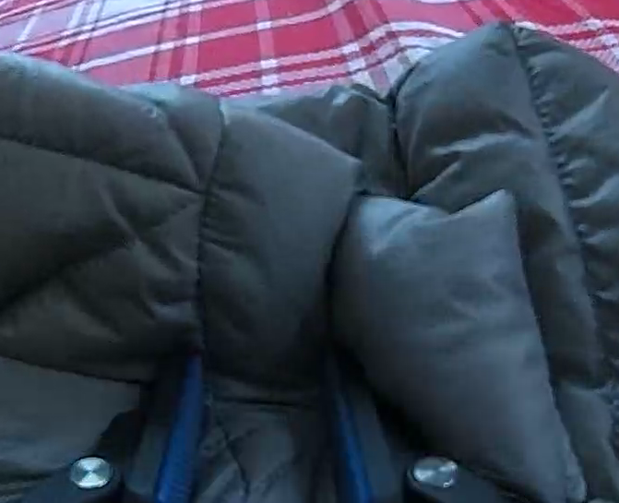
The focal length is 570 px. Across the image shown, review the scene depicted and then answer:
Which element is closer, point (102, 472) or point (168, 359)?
point (102, 472)

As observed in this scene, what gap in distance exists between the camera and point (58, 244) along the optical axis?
9.8 centimetres

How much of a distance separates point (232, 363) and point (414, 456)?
4.2cm

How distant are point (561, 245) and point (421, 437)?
1.79 inches

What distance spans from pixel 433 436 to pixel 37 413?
0.073m

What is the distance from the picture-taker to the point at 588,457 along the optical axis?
90mm

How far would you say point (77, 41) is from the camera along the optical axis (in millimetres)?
296

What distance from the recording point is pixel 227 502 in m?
0.091

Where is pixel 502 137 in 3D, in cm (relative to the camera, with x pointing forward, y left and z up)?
(11.6, -4.2, 2.4)

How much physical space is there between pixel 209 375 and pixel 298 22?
0.203 m

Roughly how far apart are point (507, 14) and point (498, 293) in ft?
0.644

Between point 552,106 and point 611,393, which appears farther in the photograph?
point 552,106

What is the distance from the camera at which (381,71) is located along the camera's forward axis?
22.0 centimetres

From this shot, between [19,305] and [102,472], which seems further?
[19,305]

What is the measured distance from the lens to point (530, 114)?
116 mm

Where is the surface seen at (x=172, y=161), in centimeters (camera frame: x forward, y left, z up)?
(10.0, 2.5, 1.6)

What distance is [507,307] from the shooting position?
0.308 ft

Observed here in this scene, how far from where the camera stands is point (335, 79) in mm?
221

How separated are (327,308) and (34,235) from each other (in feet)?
0.190

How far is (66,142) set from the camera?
9.7 centimetres

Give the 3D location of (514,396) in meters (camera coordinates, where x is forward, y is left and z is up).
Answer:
(0.087, -0.034, -0.024)
